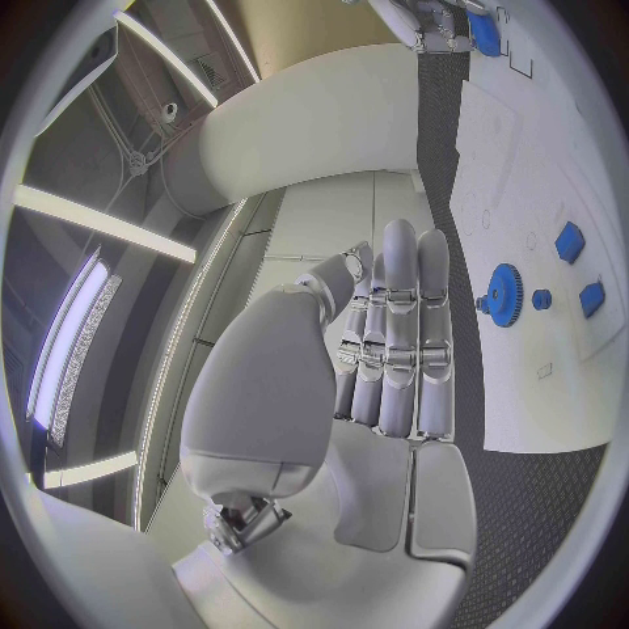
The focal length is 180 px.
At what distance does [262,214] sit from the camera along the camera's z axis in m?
1.941

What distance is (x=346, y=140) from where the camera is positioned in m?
0.939

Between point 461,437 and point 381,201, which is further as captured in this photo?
point 381,201

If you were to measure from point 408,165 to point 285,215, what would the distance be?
39.74 inches

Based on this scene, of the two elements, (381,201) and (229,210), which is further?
(229,210)

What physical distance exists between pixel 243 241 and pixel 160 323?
44.78 inches

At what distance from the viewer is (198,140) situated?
96.9 cm

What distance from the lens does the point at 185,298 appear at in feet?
4.557

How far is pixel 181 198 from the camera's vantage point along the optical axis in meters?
1.416

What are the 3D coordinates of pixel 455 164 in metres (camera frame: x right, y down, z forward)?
(0.281, -0.248, 0.249)

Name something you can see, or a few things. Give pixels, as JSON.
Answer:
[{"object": "blue gear", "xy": [503, 295]}]

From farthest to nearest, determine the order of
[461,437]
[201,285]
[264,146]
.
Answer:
[201,285], [264,146], [461,437]

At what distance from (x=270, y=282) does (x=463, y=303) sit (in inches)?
44.56

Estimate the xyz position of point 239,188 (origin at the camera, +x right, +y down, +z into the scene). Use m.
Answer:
(-0.704, -0.917, 1.350)

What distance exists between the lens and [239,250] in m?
1.849

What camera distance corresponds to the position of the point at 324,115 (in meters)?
0.828

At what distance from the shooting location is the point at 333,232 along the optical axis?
122.6 cm

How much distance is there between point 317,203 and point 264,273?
0.631 m
